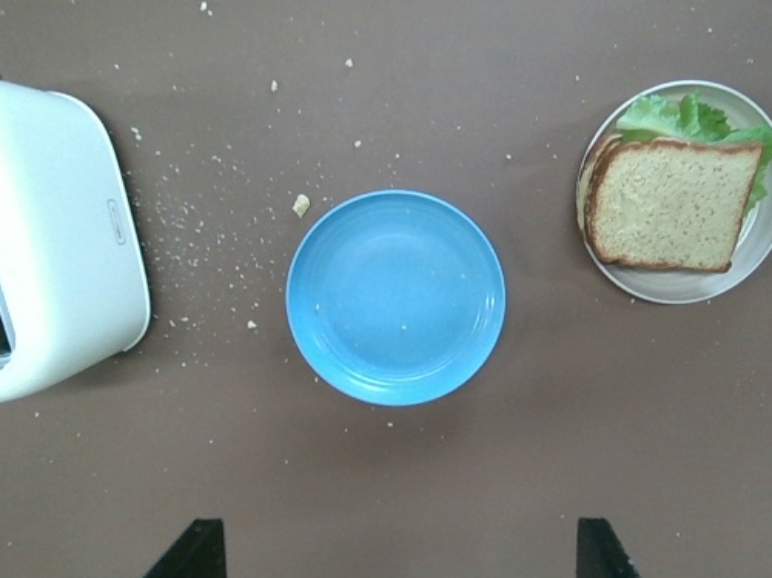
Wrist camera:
Q: With 70 centimetres more along my pointing direction, would I still be short of the blue plate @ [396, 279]?
A: no
Q: how much the gripper must go left-right, up-down and front-back for touching the toaster (centimetres)?
A: left 25.6 centimetres, up 6.6 centimetres and forward 23.7 centimetres
Q: Relative to my fingertips, how far to the side is the blue plate (centimetres)?
A: left 3.2 centimetres
Q: From the end effector's own viewpoint, up or down to point at the blue plate?
A: up
